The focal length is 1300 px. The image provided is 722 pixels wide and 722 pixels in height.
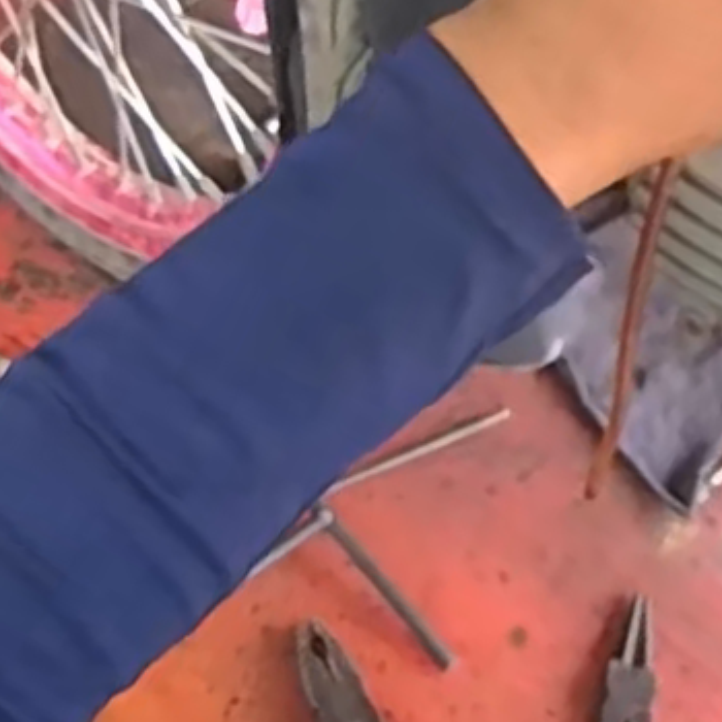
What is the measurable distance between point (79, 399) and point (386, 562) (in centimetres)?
36.6

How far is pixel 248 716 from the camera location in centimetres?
62.7

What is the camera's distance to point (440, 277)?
0.303m

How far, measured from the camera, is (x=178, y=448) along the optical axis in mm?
315

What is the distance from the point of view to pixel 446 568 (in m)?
0.670

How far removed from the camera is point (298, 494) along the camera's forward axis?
34.3 cm

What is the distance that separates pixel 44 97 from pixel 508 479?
0.357 metres

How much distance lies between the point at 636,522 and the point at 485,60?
429mm

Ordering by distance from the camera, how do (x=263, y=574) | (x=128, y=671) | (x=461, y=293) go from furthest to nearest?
(x=263, y=574) > (x=128, y=671) > (x=461, y=293)

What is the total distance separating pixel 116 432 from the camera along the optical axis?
0.320 metres

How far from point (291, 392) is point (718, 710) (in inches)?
15.57

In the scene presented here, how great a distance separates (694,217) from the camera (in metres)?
0.363

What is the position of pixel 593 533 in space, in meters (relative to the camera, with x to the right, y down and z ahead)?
(0.117, 0.087, 0.680)

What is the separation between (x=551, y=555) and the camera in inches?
26.60

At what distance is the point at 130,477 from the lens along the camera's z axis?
320 mm

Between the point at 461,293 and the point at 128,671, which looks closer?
the point at 461,293

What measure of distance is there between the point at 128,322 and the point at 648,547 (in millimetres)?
420

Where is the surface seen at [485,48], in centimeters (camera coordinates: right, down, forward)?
(2.9, -7.2, 29.7)

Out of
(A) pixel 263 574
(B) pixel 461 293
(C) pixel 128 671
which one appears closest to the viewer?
(B) pixel 461 293

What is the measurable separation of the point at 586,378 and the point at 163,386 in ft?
1.473

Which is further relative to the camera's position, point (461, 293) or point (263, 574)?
point (263, 574)

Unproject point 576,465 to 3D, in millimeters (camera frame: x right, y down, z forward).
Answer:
(114, 55, 708)
